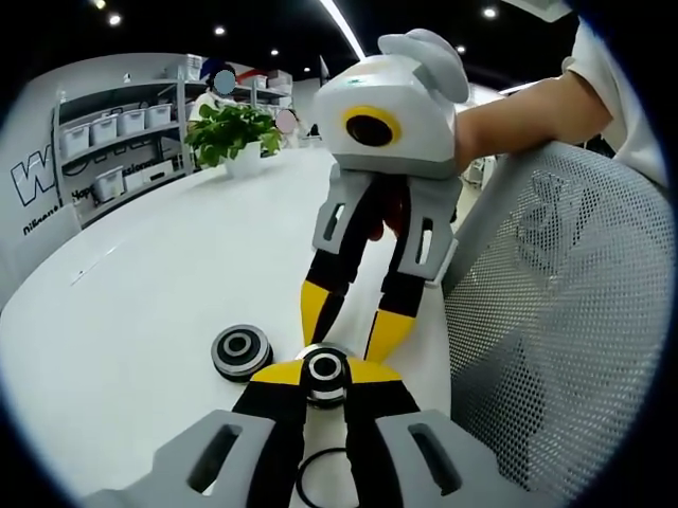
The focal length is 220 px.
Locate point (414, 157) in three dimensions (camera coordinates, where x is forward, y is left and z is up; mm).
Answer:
(101, -42, 52)

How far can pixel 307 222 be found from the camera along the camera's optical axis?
349 mm

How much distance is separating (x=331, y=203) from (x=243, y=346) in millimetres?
116

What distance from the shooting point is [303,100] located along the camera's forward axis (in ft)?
14.81

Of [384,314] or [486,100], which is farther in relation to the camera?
[486,100]

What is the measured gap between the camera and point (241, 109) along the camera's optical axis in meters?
0.62

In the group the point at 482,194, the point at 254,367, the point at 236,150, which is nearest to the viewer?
the point at 254,367

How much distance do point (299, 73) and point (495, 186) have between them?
231.71 inches

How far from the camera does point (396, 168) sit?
121 millimetres

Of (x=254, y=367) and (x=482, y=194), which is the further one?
(x=482, y=194)

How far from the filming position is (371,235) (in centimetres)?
17.5

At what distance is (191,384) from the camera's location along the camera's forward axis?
0.12 metres

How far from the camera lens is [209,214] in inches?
16.25

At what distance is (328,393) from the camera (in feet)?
0.36

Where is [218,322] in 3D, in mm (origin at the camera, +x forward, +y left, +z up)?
(173, 101, -56)

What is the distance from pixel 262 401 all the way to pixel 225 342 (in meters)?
0.08

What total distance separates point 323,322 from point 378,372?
66 mm
